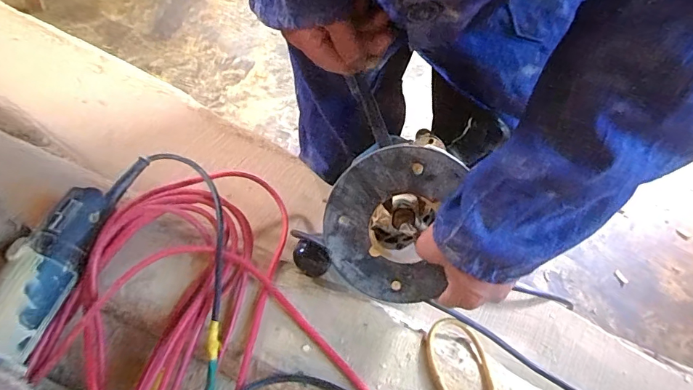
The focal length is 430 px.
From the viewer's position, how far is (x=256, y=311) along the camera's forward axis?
0.472 metres

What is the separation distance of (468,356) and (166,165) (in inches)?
16.53

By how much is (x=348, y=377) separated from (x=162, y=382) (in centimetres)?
18.3

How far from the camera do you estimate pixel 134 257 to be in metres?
0.493

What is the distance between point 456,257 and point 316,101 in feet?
0.978

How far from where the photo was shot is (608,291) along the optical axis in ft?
3.573

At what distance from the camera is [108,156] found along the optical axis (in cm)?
63.2

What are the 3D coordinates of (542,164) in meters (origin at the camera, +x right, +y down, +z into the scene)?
(0.136, -0.021, 0.299)

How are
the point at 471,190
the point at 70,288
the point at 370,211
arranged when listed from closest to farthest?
the point at 471,190, the point at 370,211, the point at 70,288

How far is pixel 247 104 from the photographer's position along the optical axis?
4.519 feet

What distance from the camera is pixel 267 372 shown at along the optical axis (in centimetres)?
45.1

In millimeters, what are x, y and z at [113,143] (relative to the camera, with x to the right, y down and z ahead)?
(-352, -77, 650)

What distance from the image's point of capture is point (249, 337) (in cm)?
46.0

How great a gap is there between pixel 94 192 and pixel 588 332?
2.103ft

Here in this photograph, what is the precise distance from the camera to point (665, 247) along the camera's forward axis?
1.158m

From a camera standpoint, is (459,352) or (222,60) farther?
(222,60)

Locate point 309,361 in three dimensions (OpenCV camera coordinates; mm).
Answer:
(-39, 176, 455)

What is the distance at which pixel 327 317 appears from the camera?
0.480m

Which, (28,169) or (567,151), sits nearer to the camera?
(567,151)

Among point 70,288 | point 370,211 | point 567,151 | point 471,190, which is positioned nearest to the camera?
point 567,151

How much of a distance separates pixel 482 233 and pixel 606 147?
4.15 inches

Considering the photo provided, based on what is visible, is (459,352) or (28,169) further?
(28,169)

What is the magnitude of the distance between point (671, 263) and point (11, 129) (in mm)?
1494
